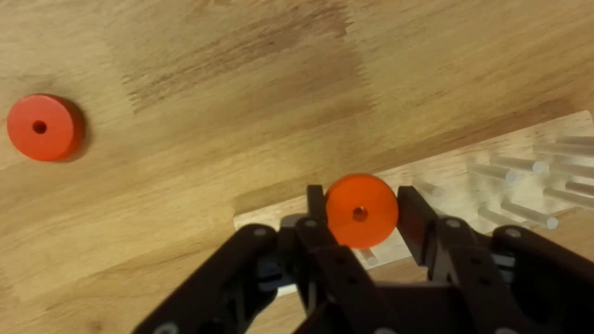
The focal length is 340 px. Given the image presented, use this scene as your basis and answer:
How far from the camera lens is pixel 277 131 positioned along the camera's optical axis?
0.659ft

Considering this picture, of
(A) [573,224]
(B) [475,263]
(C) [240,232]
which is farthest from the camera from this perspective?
(A) [573,224]

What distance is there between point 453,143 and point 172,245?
18.1 centimetres

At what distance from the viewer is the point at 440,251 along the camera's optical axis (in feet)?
0.368

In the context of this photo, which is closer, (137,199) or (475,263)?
(475,263)

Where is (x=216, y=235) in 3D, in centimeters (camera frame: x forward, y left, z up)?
(20.6, 5.0, -4.1)

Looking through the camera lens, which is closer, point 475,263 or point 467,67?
point 475,263

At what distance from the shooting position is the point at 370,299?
79 mm

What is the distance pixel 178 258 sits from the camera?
20.7 centimetres

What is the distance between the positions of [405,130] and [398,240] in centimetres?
6.5

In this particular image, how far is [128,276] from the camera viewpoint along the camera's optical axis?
207 mm

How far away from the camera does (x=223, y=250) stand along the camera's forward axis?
0.108 m

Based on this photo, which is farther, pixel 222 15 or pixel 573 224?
pixel 573 224

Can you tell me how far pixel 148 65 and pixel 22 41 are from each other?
6.9 centimetres

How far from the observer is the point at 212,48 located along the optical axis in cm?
19.4

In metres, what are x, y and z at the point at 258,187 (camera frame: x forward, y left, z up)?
(0.204, 0.024, -0.011)

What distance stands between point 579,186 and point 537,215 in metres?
0.042

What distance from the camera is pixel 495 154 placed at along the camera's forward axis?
7.70 inches

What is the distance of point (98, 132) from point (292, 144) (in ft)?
0.368

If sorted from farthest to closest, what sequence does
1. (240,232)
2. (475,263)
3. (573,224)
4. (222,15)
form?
(573,224)
(222,15)
(240,232)
(475,263)

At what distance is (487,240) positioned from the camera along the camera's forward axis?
124mm

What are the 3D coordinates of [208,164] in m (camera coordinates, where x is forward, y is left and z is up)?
(0.201, 0.053, 0.003)

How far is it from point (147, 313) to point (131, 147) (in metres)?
0.102
